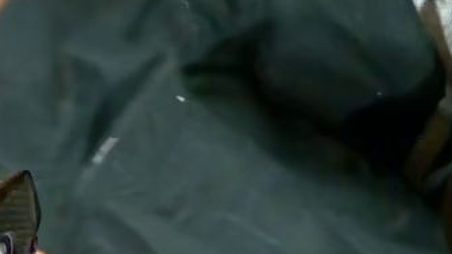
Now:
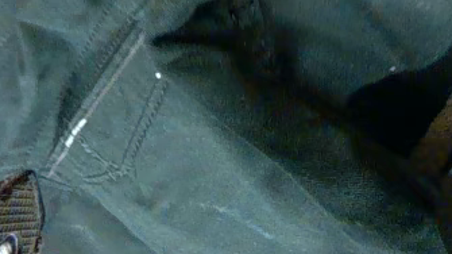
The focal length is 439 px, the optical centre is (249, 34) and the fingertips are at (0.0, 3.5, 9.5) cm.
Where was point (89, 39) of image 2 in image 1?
[124, 70]
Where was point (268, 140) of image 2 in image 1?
[275, 153]
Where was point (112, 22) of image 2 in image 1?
[146, 56]
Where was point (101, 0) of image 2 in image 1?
[138, 38]
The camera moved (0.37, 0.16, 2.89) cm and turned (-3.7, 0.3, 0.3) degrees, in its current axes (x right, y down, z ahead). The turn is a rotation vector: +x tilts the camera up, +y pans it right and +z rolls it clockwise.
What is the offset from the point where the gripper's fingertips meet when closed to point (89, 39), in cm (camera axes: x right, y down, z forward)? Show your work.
In image 1: (124, 70)
Lens distortion: small
With the camera's turn undone = (124, 70) rotated by (3.7, -0.3, -0.3) degrees = (122, 42)
Shift in x = 122 − 89 = 33 px
Pixels from centre = 122 − 249 = -127 px
Depth = (focal length × move right − pixels from centre × move ahead) / shift = (439 × 0.37 − (-127) × 2.89) / 33 = (162.43 − (-367.03)) / 33 = 529.46 / 33 = 16.0 cm
Right of the camera = (x − centre x) × depth / focal length = (89 − 249) × 16.0 / 439 = -5.8 cm
Down from the camera = (y − centre y) × depth / focal length = (39 − 34) × 16.0 / 439 = 0.2 cm
From the fingertips = (right, down, depth) − fingertips = (-5.8, 0.2, 16.0) − (0.0, 3.5, 9.5) = (-5.8, -3.3, 6.5) cm
Is that point where the fingertips would close? no
